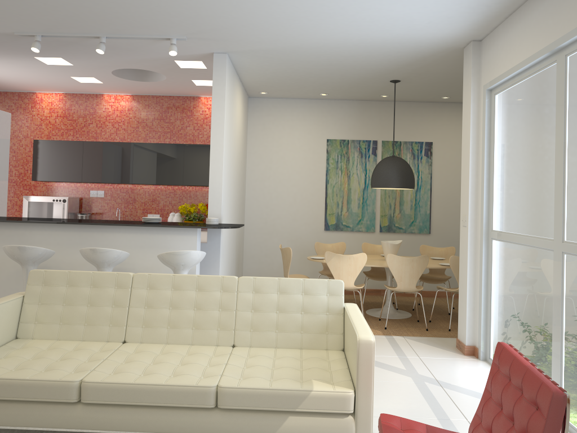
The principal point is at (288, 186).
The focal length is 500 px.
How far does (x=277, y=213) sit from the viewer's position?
8220mm

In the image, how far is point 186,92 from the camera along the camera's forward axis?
808 centimetres

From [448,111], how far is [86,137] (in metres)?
6.01

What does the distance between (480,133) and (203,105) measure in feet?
15.6

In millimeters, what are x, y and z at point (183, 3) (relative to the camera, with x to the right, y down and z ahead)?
(-921, -1607, 4374)

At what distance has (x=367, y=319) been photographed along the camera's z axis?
253 inches

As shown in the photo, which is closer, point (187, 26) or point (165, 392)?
point (165, 392)

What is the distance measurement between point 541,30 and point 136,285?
3607 millimetres

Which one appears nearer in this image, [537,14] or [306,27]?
[537,14]

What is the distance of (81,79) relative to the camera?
7390mm

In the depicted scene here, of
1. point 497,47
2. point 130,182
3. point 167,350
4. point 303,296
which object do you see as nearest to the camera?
point 167,350

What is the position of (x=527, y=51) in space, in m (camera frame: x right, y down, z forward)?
(1.93, -1.10, 4.03)

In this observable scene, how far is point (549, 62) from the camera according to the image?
3.77 meters

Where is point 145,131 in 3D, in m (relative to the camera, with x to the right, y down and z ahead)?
(-2.39, -0.93, 8.30)

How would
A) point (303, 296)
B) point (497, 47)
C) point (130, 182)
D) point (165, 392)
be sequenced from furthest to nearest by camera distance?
point (130, 182) → point (497, 47) → point (303, 296) → point (165, 392)

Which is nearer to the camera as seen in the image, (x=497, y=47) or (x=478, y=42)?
(x=497, y=47)

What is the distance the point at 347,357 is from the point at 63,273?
2.17m

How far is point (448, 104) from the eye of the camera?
821 cm

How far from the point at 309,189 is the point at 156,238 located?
3.56 meters

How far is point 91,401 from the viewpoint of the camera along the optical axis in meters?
2.82

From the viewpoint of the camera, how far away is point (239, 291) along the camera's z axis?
3660mm

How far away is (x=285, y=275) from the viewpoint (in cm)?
662

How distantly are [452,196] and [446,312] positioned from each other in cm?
201
